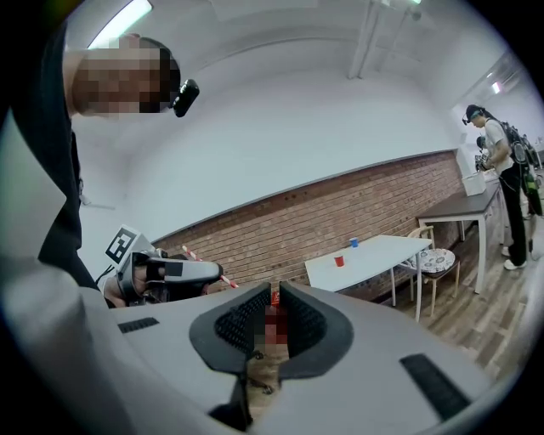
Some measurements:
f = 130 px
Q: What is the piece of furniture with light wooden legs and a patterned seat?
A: It is a chair.
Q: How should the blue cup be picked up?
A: Grip its sides gently and keep it upright.
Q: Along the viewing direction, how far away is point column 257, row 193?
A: 1149 millimetres.
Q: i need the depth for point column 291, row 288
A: 90 millimetres.
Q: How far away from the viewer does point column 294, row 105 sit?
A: 1151 millimetres.
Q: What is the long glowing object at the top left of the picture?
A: It is a ceiling light.
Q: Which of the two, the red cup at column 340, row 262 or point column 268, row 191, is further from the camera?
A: Point column 268, row 191.
